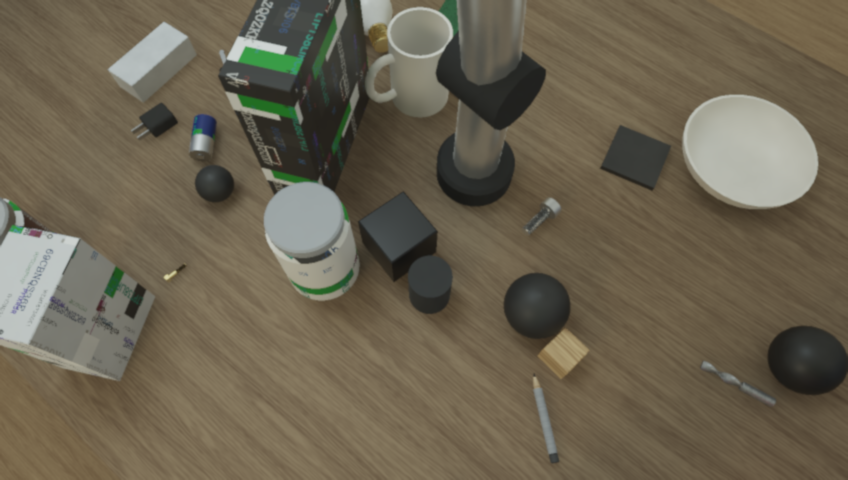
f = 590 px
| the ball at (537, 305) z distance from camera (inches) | 22.2 |
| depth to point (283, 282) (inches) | 25.2 |
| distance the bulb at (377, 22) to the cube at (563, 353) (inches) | 18.0 |
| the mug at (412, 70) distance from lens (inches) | 25.6 |
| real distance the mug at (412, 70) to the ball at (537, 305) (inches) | 11.4 |
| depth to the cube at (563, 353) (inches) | 22.7 |
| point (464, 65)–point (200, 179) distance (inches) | 12.8 |
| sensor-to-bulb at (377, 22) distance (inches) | 28.9 |
